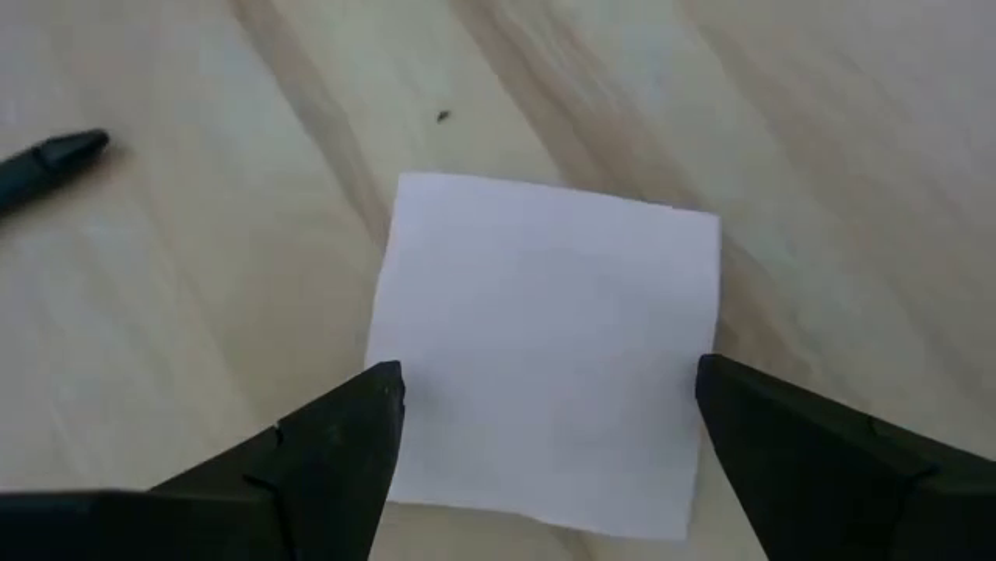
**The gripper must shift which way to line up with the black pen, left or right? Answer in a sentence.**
From the hand's current position, the black pen is to the left.

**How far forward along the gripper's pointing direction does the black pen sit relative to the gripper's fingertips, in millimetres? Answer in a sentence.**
Along the tool axis, the black pen sits beyond the tool tip by 28 millimetres.

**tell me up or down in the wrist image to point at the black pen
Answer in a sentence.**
In the camera picture, the jaws need to travel toward the black pen by going up.

